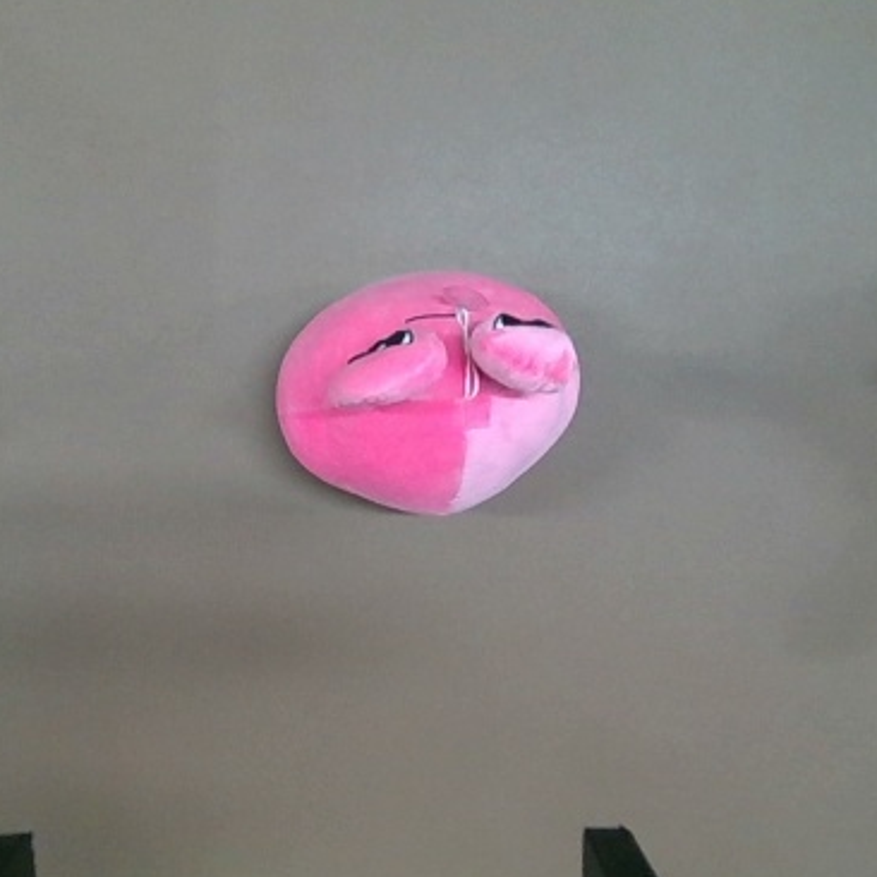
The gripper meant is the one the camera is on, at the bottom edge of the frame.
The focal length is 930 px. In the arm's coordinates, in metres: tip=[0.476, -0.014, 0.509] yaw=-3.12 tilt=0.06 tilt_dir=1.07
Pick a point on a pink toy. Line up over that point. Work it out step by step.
Pink toy: at (430, 401)
Spot straight below the gripper: (369, 489)
Gap right in the image ~ 0.035 m
Gap up in the image ~ 0.056 m
Image right, in the arm's axes = (cos(yaw), sin(yaw)) = (cos(-3.12), sin(-3.12)) = (-1.000, -0.022)
Image up, in the arm's axes = (-sin(yaw), cos(yaw)) = (0.022, -1.000)
Move = gap right * image right + gap up * image up = 0.035 * (-1.000, -0.022) + 0.056 * (0.022, -1.000) = (-0.034, -0.057) m
Target = tip + move = (0.476, -0.014) + (-0.034, -0.057) = (0.442, -0.071) m
Distance to move = sqrt((-0.034)**2 + (-0.057)**2) = 0.066 m
Lined up before moving (within 0.02 m)? 0.066 >= 0.02, so no
